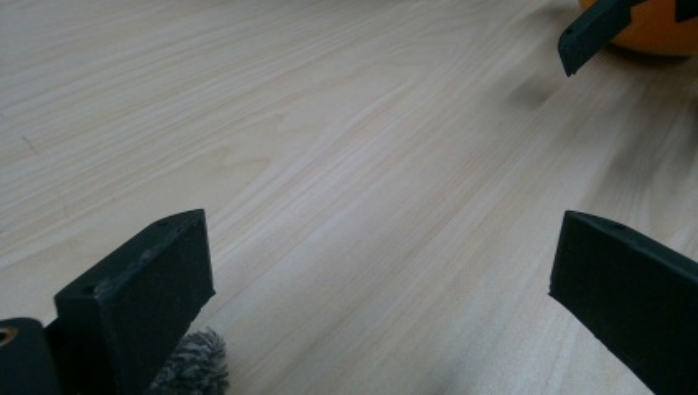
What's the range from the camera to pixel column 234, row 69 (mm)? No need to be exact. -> 233
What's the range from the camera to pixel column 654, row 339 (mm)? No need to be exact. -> 65
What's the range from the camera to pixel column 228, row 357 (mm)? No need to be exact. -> 123
